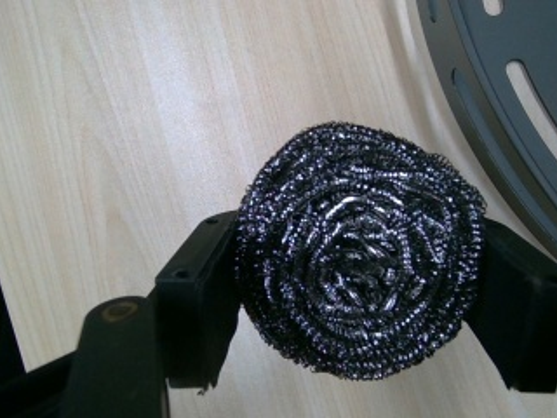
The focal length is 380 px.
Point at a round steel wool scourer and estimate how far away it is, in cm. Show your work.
Location: (361, 213)
Edge pixels: (336, 374), (377, 130)
Apparent size = √((377 − 336)² + (374 − 130)²) = 247 px
Real size ≈ 4.6 cm
Distance = focal length × real size / apparent size = 380 × 4.6 / 247 = 7.1 cm
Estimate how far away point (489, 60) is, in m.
0.163
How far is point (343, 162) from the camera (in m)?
0.069
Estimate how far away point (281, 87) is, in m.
0.174
